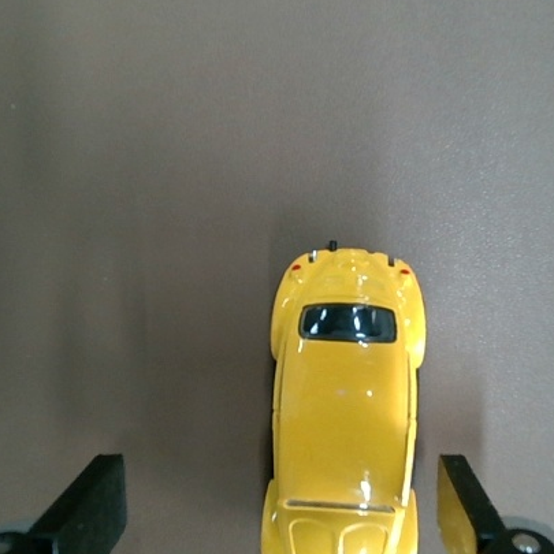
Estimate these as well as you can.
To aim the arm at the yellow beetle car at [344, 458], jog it 1.8 centimetres right and 1.4 centimetres up.
